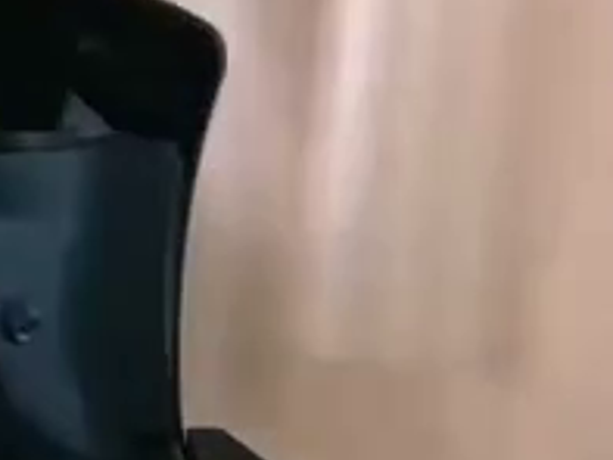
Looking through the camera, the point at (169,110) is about 0.12m away.
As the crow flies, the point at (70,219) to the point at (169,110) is 0.02m.
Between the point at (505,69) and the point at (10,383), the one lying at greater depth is the point at (505,69).
